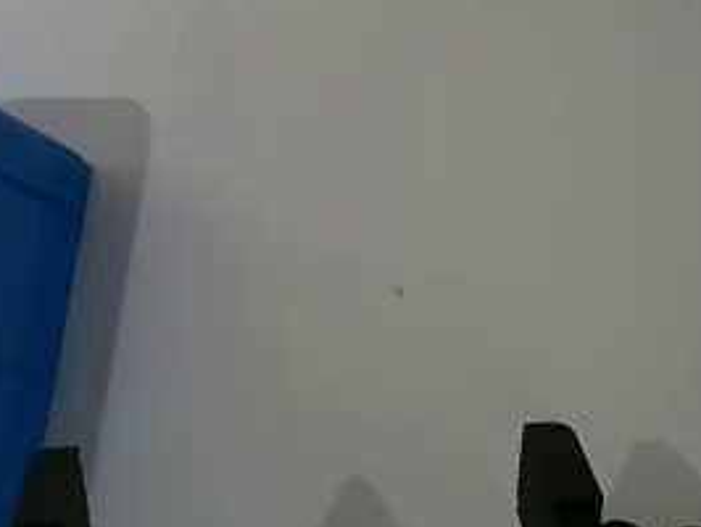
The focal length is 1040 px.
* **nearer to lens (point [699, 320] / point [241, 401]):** Point [699, 320].
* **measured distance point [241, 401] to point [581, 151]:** 10 cm.
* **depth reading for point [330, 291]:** 26 cm.
